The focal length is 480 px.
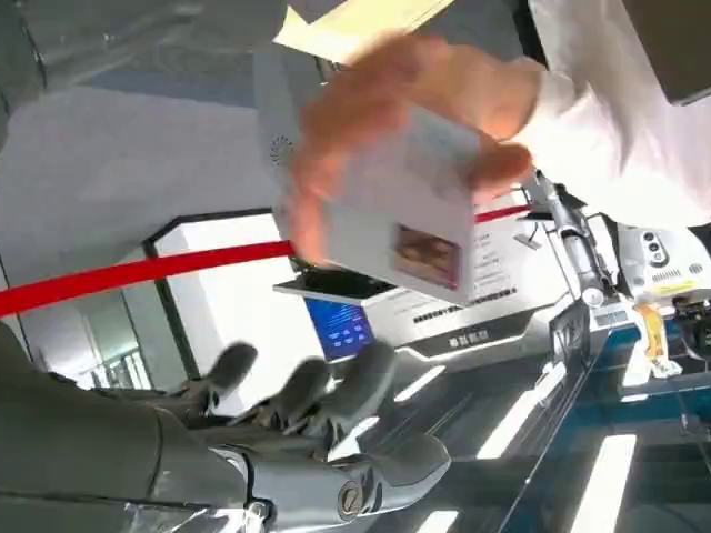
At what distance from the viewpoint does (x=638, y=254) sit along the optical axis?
6.066 ft

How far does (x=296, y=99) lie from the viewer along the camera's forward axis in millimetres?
1662

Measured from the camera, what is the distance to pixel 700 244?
1.711 meters

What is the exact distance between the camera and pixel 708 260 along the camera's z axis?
1.701 metres

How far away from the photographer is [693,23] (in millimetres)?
215

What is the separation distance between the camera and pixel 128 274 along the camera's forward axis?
983 mm

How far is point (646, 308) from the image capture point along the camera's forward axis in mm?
1916

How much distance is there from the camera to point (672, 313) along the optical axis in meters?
1.908

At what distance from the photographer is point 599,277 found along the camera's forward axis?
2016 millimetres
